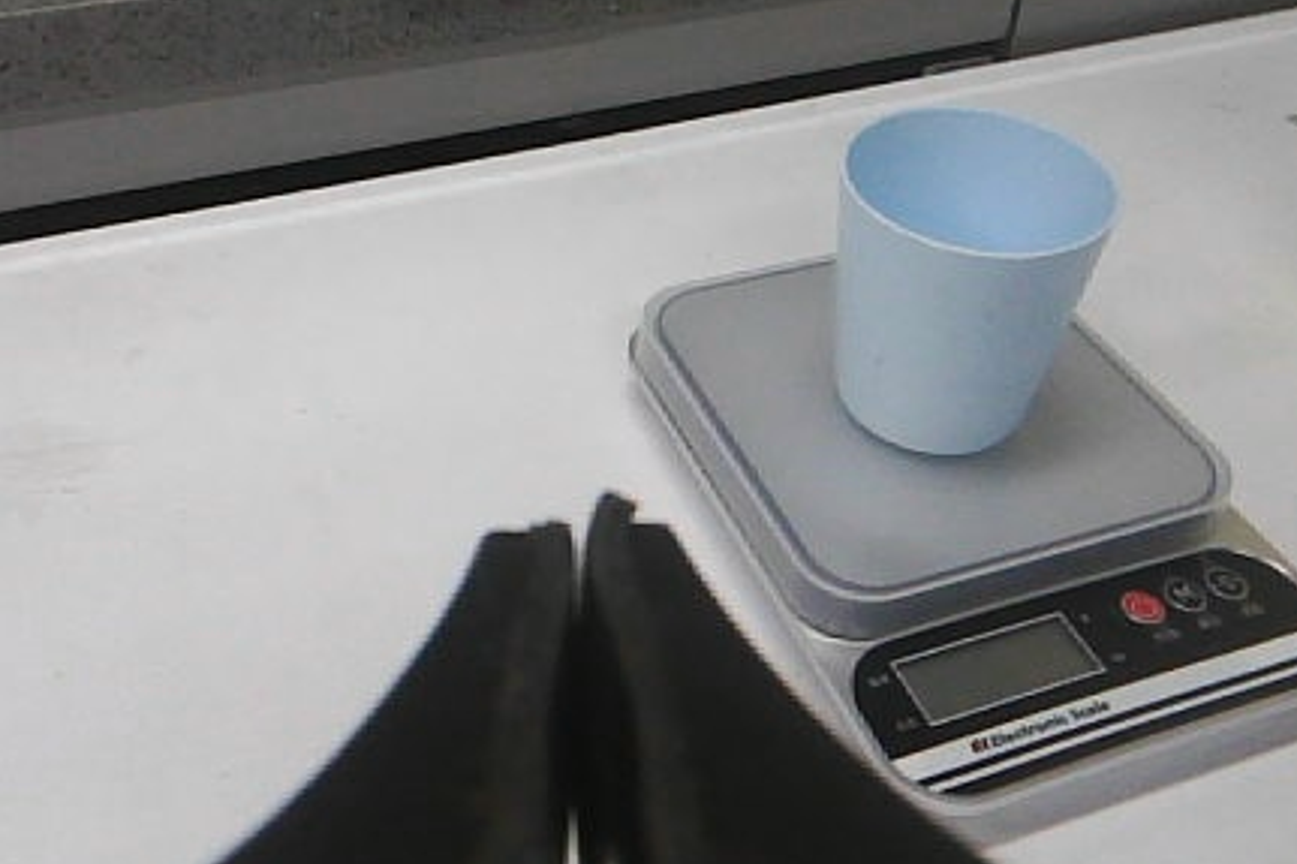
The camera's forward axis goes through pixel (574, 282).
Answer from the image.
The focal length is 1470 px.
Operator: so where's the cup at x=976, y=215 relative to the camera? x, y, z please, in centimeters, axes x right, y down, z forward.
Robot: (12.0, -2.0, 44.1)
